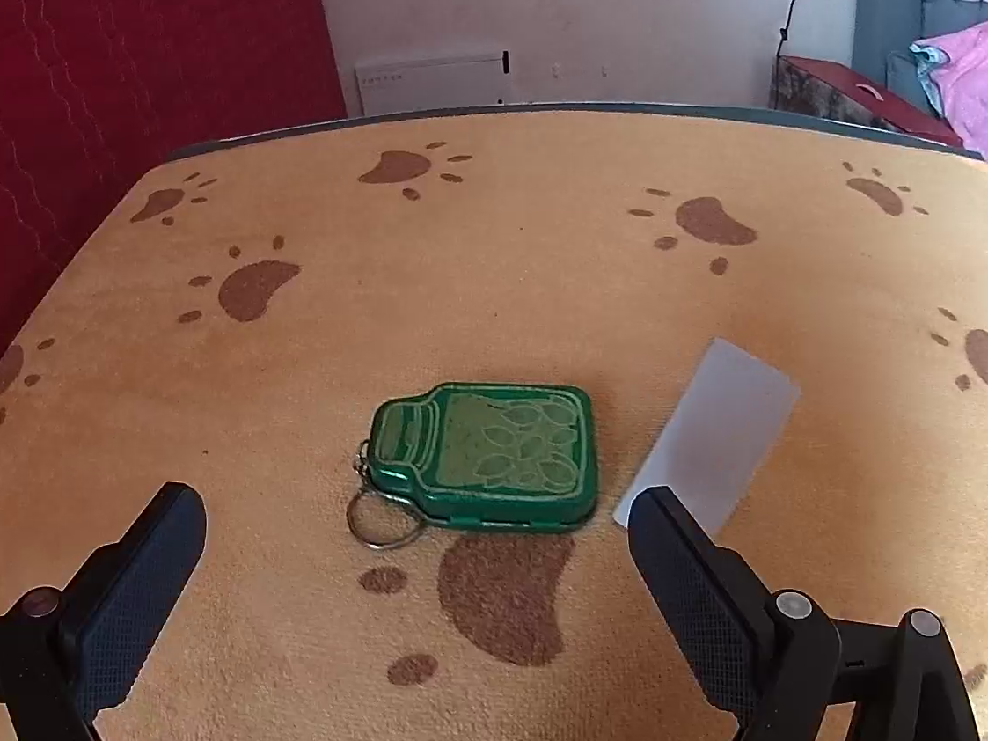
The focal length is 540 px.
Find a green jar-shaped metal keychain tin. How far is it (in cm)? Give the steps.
Position in the image: (488, 453)
Opposite edges: (360, 453), (597, 461)
Size in the image = sqrt((597 - 360)^2 + (461 - 453)^2) = 237 px
Physical size ≈ 6.5 cm
Distance from the camera = focal length * physical size / size in the image = 540 * 6.5 / 237 = 14.8 cm
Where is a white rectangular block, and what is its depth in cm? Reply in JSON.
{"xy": [713, 442], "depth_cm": 12.7}
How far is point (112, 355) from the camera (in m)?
0.226
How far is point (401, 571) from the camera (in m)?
0.141
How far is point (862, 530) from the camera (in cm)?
11.7
